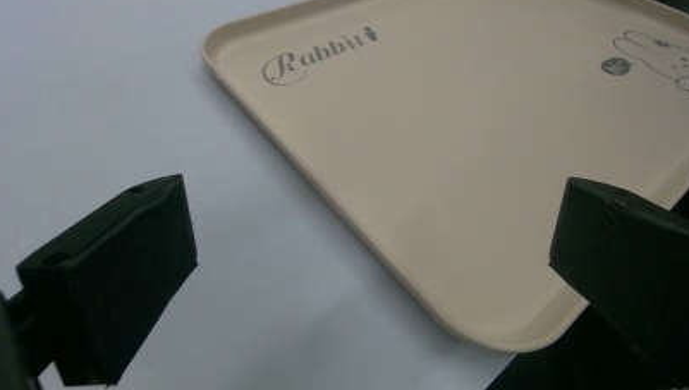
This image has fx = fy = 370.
the spot at (x=665, y=100) ↔ the spot at (x=253, y=40) distance (cm):
29.7
Distance (the spot at (x=449, y=337), the spot at (x=255, y=289)) (cm):
8.3
tray pixel:
(x=463, y=164)
